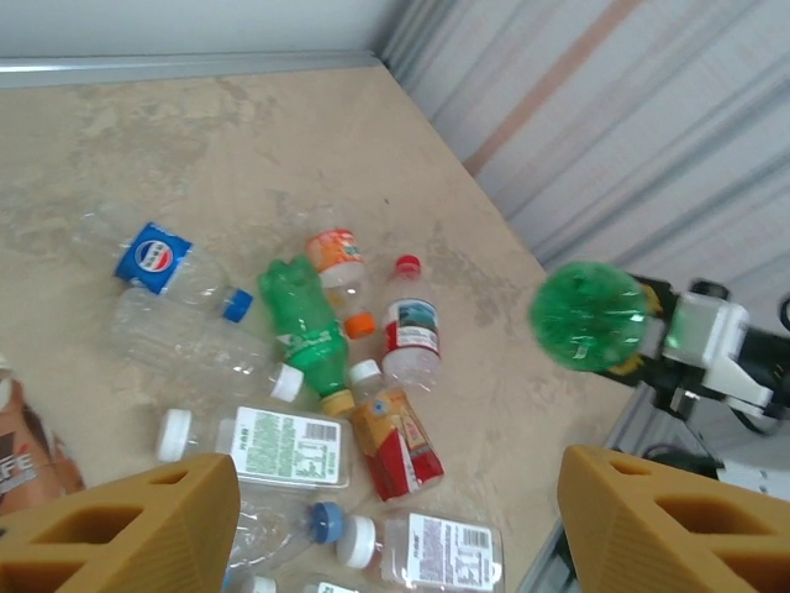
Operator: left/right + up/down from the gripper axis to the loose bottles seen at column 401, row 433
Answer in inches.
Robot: right by 0.3 and down by 9.4
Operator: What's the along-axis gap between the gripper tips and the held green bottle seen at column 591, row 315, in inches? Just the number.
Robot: 6.3
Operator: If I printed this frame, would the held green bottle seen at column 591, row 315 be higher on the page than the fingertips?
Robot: yes
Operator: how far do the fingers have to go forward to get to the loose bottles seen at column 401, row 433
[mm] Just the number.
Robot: 273
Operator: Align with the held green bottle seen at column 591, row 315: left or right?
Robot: right
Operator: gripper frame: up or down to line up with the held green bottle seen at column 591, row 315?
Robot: down
